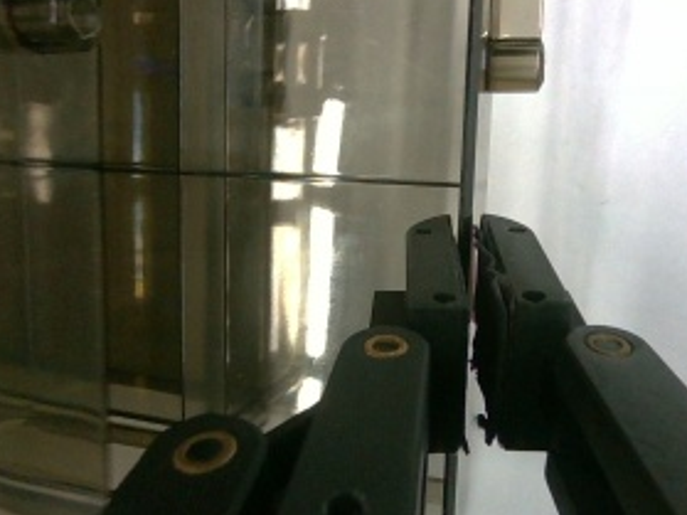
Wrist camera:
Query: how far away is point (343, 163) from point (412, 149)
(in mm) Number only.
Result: 22
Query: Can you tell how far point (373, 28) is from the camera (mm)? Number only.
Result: 158
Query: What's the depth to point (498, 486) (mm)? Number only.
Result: 167
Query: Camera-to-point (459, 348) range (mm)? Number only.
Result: 77
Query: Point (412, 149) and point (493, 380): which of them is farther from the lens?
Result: point (412, 149)
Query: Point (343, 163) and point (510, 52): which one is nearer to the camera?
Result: point (510, 52)
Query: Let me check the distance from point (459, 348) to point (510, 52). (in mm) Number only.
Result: 57
